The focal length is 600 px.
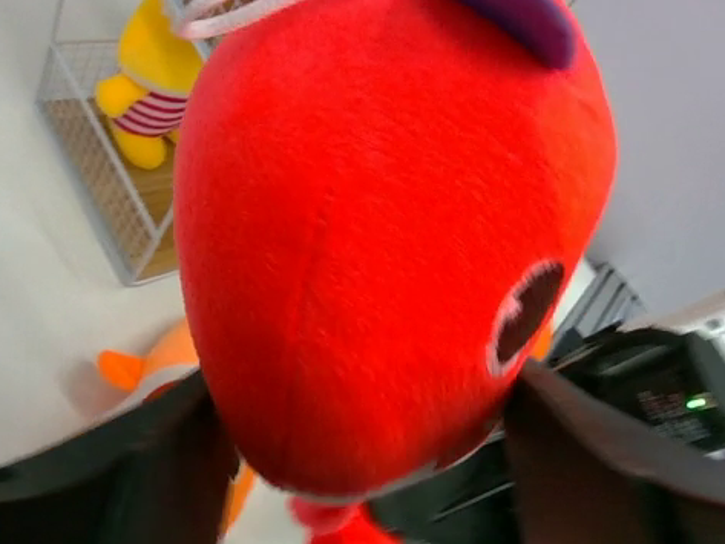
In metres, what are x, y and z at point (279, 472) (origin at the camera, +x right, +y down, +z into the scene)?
(-0.015, 0.035, 0.105)

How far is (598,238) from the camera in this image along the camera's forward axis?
3.280ft

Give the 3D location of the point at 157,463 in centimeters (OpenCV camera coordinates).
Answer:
(-3.4, 3.2, 9.9)

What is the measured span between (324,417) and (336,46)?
58 mm

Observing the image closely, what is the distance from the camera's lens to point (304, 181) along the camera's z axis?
0.290 ft

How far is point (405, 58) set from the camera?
0.090 metres

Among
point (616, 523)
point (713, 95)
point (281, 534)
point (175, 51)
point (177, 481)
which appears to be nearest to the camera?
point (616, 523)

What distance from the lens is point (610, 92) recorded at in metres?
0.889

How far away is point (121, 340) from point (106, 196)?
133 millimetres

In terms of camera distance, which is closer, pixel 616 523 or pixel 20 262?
pixel 616 523

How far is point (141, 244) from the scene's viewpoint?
0.527 metres

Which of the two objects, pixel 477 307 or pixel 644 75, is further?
pixel 644 75

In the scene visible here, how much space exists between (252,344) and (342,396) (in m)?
0.017

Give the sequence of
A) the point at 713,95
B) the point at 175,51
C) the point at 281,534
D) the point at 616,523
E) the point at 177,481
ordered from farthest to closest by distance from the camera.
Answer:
1. the point at 713,95
2. the point at 281,534
3. the point at 175,51
4. the point at 177,481
5. the point at 616,523

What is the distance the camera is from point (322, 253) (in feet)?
0.294

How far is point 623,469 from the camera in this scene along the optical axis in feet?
0.259

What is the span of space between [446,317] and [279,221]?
0.099 feet

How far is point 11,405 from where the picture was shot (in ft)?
1.398

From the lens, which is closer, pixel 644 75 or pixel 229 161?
pixel 229 161

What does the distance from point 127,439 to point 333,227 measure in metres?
0.045

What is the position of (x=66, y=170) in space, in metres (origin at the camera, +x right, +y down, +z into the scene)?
(-0.266, -0.091, 0.538)

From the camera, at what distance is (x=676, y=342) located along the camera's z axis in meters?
0.286

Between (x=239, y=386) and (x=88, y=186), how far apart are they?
0.496 m
